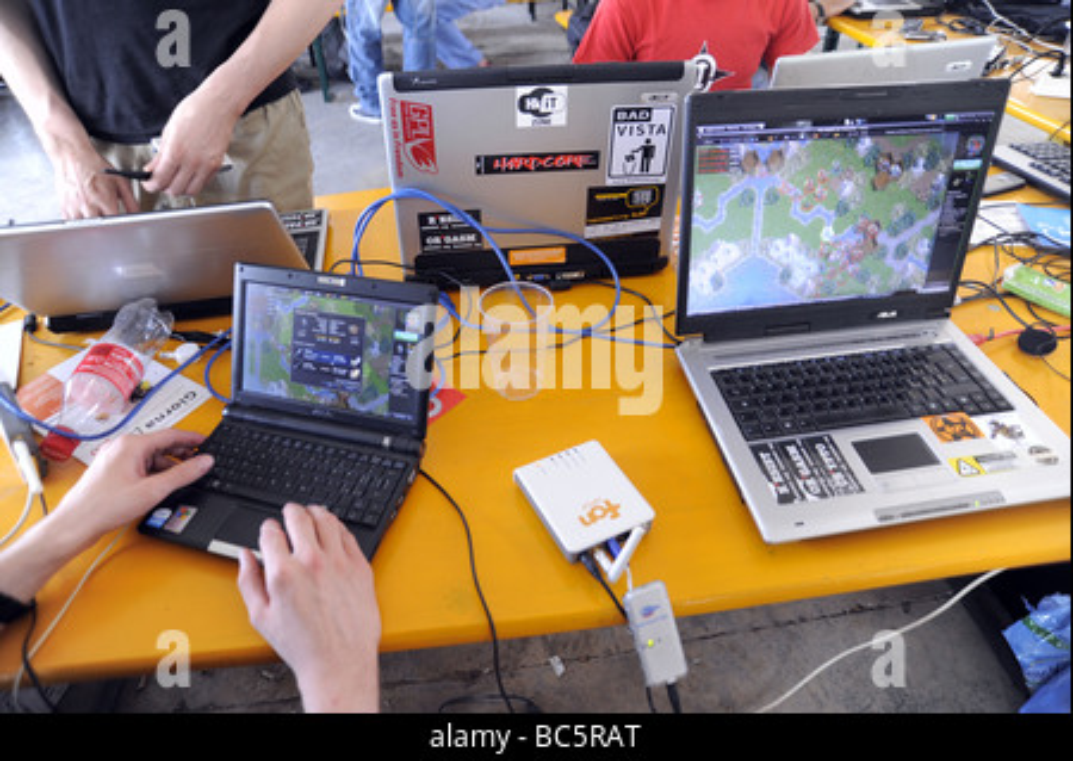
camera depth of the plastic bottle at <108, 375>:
0.869 metres
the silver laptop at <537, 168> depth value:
0.948 metres
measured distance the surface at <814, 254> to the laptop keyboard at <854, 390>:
0.146 metres
